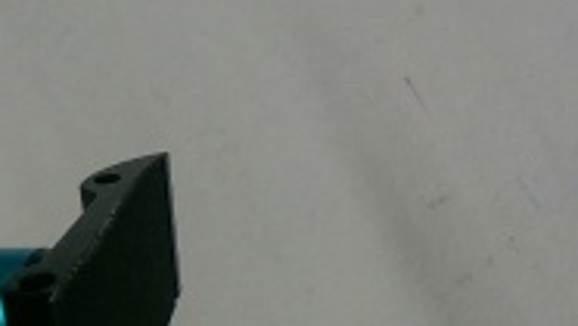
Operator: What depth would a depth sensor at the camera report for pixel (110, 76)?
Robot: About 10.3 inches from the camera.
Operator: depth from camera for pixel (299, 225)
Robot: About 9.3 inches from the camera.
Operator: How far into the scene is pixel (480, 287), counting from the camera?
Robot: It's about 8.7 inches away.
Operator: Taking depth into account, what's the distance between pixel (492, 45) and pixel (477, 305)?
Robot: 3.6 inches
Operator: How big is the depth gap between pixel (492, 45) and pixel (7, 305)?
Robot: Around 6.5 inches, I think.
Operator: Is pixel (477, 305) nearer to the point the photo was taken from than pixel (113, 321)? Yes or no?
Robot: no
